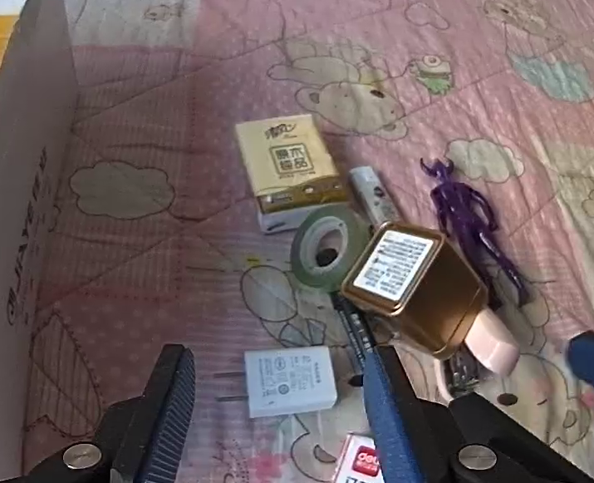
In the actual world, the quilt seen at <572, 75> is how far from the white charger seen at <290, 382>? Roughly 44.4 cm.
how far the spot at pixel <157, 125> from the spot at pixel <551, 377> roughly 30.5 cm
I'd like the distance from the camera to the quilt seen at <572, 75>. 46.7 cm from the camera.
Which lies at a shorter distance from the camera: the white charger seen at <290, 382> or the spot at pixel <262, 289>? Closer: the white charger seen at <290, 382>
